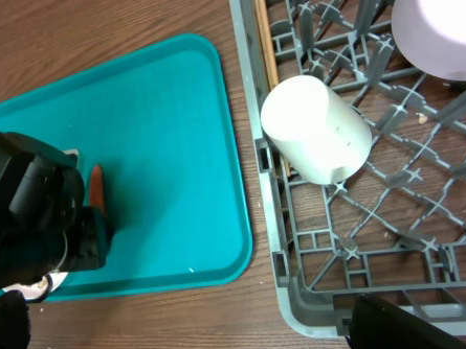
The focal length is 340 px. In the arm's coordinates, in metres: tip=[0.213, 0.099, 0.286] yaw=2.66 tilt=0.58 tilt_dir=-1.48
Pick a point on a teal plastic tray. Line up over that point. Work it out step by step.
Teal plastic tray: pixel (136, 111)
Where the gripper would land: (270, 240)
Gap right in the picture ≈ -0.183 m
Gap up in the picture ≈ 0.151 m
Picture right, in the arm's axes = (cos(yaw), sin(yaw)) = (cos(2.66), sin(2.66)) = (-0.886, 0.463)
Picture up, in the arm's axes = (-sin(yaw), cos(yaw)) = (-0.463, -0.886)
Move = gap right × picture right + gap up × picture up = -0.183 × (-0.886, 0.463) + 0.151 × (-0.463, -0.886) = (0.092, -0.219) m
Goal = tip + move = (0.213, 0.099) + (0.092, -0.219) = (0.305, -0.120) m
Distance to move = √(0.092² + (-0.219)²) = 0.238 m
Lined up before the move (within 0.02 m)? 0.238 ≥ 0.02, so no
